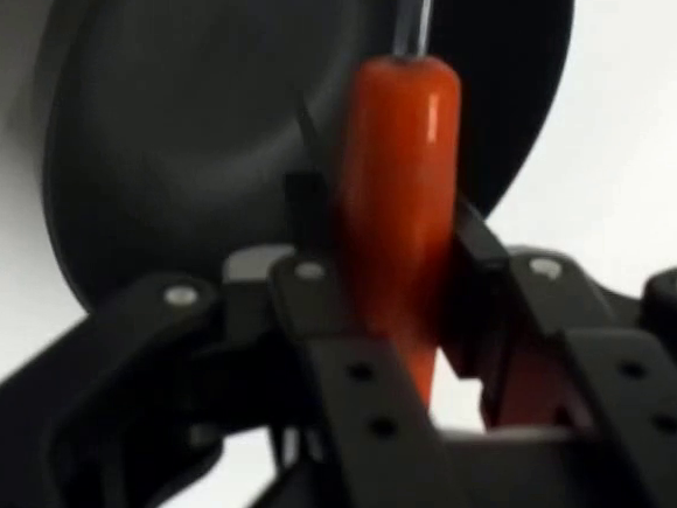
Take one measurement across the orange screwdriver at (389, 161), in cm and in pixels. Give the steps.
Physical size: about 1.8 cm
Edge pixels: (344, 157), (456, 168)
Size in pixels = sqrt((456 - 344)^2 + (168 - 157)^2) = 113 px
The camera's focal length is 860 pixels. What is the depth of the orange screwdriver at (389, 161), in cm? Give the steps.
Depth = focal length * physical size / size in pixels = 860 * 1.8 / 113 = 13.7 cm
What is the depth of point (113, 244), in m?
0.28
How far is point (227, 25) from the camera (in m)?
0.29
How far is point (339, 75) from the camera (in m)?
0.32
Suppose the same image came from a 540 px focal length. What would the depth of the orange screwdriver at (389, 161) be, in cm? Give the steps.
Depth = focal length * physical size / size in pixels = 540 * 1.8 / 113 = 8.6 cm
